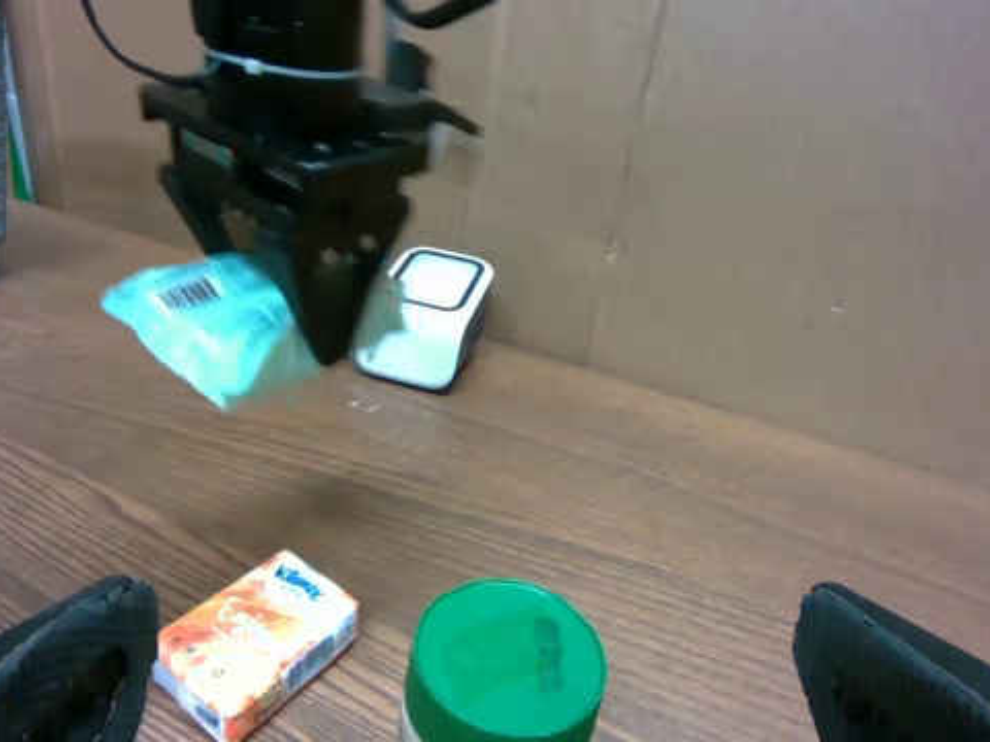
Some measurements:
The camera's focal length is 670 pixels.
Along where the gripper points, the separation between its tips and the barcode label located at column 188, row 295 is 15 centimeters.
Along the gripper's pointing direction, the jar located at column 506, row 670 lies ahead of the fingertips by 8 centimeters.
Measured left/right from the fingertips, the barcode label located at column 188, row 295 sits 10 centimeters to the left.
